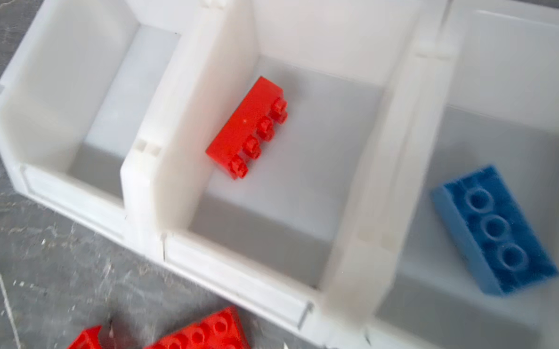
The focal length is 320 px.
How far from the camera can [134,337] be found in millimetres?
211

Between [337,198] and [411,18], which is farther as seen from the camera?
[337,198]

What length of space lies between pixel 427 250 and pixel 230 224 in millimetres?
127

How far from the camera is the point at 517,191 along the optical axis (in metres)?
0.218

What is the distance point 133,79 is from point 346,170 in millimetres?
191

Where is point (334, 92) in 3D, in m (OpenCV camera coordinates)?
(0.038, -0.057, 0.245)

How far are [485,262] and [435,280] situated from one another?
0.030 metres

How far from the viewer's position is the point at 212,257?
178 mm

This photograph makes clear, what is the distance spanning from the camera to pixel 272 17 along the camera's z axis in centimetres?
21.5

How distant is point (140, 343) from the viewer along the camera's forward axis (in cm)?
21.0

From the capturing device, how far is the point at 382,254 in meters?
0.141

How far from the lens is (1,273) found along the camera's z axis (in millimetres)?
229

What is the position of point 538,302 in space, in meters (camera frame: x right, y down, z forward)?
(0.145, 0.069, 0.201)

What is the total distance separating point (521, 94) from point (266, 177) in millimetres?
157

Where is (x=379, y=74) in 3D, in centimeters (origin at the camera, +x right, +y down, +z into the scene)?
(6.6, -6.4, 23.1)

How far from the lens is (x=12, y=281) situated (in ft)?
0.742

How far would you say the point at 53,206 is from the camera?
206 mm

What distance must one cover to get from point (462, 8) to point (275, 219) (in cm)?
14.9

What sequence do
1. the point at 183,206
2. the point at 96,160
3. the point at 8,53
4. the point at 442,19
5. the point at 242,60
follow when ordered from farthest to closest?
the point at 8,53 → the point at 96,160 → the point at 242,60 → the point at 183,206 → the point at 442,19

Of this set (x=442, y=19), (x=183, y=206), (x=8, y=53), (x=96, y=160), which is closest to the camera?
(x=442, y=19)

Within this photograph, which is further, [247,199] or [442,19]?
[247,199]

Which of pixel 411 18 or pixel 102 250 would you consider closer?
pixel 411 18
